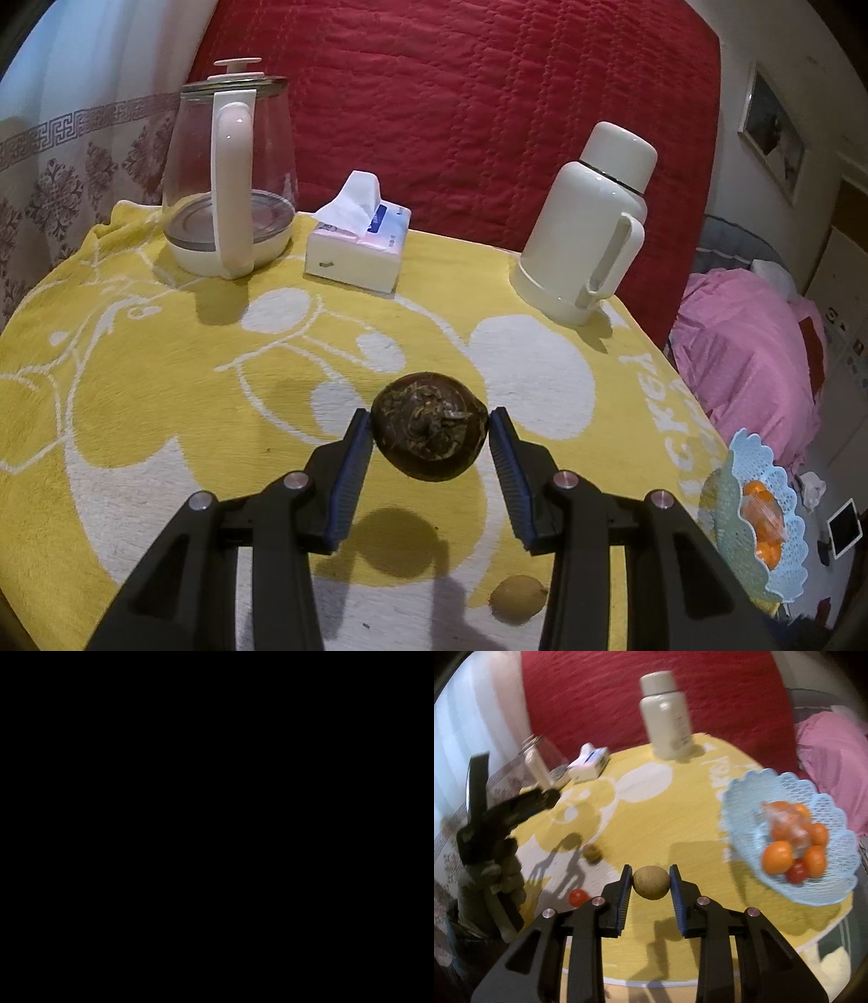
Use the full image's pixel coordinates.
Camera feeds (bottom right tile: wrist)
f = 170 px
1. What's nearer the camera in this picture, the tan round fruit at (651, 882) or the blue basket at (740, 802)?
the tan round fruit
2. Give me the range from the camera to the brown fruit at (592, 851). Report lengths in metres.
~0.229 m
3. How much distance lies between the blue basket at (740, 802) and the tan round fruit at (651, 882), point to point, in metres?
~0.163 m
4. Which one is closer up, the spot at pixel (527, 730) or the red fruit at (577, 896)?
the red fruit at (577, 896)
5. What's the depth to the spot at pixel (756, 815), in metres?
~0.207 m
